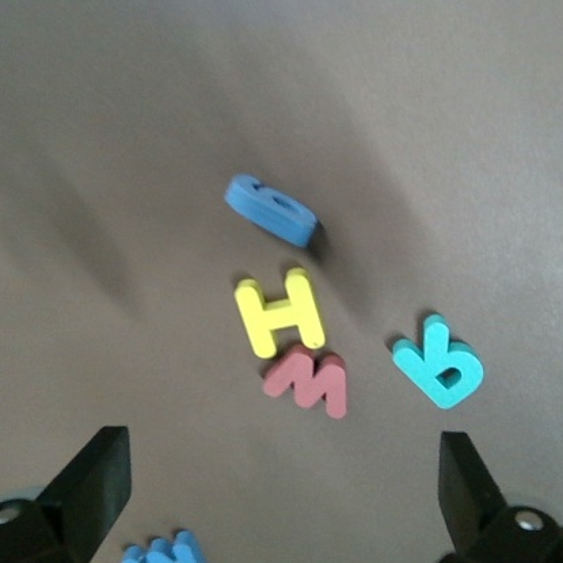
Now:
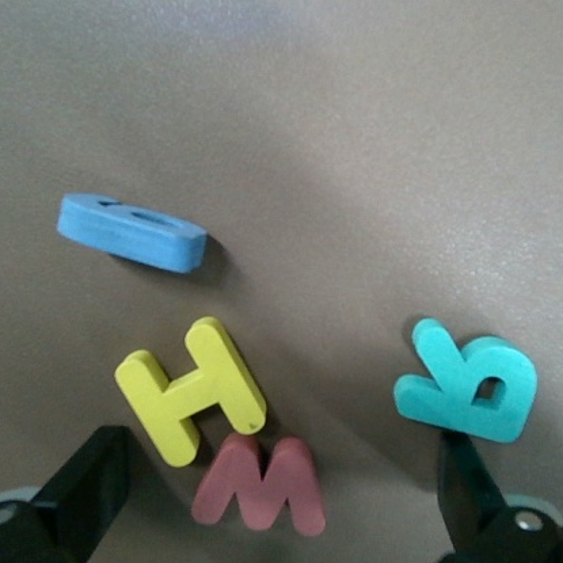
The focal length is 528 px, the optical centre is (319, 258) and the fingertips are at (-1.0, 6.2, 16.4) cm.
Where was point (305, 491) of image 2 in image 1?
[337, 390]
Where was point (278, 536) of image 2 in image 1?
[315, 414]
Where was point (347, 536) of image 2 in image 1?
[358, 423]
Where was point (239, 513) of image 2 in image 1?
[293, 395]
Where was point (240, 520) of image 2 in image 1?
[293, 399]
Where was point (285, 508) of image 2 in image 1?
[323, 398]
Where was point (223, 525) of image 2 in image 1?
[279, 399]
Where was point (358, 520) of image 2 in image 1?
[366, 415]
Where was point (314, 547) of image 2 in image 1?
[334, 425]
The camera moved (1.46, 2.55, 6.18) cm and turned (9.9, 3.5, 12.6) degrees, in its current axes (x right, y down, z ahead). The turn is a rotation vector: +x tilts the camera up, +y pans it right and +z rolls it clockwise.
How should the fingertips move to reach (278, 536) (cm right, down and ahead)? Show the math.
In image 1: (315, 414)
Lens distortion: small
Corrected for the turn = (315, 414) rotated by (-9.9, -3.5, -12.6) degrees = (329, 519)
Disparity in x = 329 − 278 = 51 px
Pixels from centre = 329 − 319 = 10 px
Depth = (focal length × move right − pixels from centre × move ahead) / disparity = (528 × 1.46 − 10 × 6.18) / 51 = (770.88 − 61.8) / 51 = 709.08 / 51 = 13.9 cm
Right of the camera = (x − centre x) × depth / focal length = (278 − 319) × 13.9 / 528 = -1.1 cm
Down from the camera = (y − centre y) × depth / focal length = (536 − 258) × 13.9 / 528 = 7.3 cm
Offset = (right, down, depth) − fingertips = (-1.1, 7.3, 13.9) − (-1.0, 6.2, 16.4) = (-0.1, 1.1, -2.5) cm
If I closed now, would that point be between the fingertips? maybe
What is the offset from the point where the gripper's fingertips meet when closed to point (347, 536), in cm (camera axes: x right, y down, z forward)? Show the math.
In image 1: (358, 423)
Lens distortion: small
Corrected for the turn = (358, 423) rotated by (-9.9, -3.5, -12.6) degrees = (375, 518)
Disparity in x = 375 − 347 = 28 px
Pixels from centre = 375 − 319 = 56 px
Depth = (focal length × move right − pixels from centre × move ahead) / disparity = (528 × 1.46 − 56 × 6.18) / 28 = (770.88 − 346.08) / 28 = 424.8 / 28 = 15.2 cm
Right of the camera = (x − centre x) × depth / focal length = (347 − 319) × 15.2 / 528 = 0.8 cm
Down from the camera = (y − centre y) × depth / focal length = (536 − 258) × 15.2 / 528 = 8.0 cm
Offset = (right, down, depth) − fingertips = (0.8, 8.0, 15.2) − (-1.0, 6.2, 16.4) = (1.8, 1.8, -1.2) cm
If I closed now, would that point be between the fingertips? maybe
